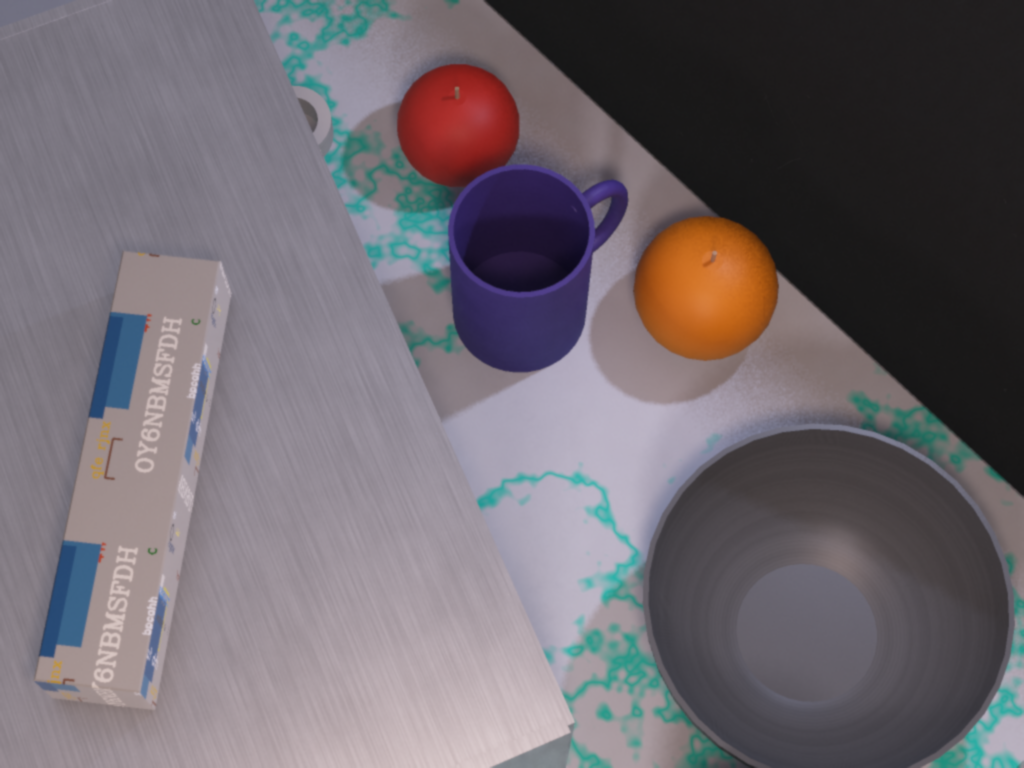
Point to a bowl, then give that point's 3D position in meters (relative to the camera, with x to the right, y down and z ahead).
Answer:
(828, 602), at (0.179, 0.123, 1.060)

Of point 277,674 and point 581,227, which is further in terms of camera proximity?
point 581,227

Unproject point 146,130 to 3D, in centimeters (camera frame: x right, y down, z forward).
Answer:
(-17.6, -12.2, 90.5)

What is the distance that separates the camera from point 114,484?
2.630ft

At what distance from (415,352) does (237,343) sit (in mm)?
261

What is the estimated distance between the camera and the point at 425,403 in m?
0.855

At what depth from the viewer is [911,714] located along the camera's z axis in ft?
3.341

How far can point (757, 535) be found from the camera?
3.495 feet

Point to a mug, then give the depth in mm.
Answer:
(525, 253), 1137 mm

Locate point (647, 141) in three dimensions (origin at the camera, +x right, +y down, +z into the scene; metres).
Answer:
(0.107, -0.191, 1.476)

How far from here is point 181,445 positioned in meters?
0.808

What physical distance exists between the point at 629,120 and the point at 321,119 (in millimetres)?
388

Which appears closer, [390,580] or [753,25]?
[390,580]

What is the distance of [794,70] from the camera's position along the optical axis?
1.219m

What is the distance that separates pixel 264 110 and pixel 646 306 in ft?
0.889

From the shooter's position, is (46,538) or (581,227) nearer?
(46,538)

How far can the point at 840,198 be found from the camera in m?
1.290

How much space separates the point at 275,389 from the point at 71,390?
93 mm

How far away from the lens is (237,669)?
811 millimetres
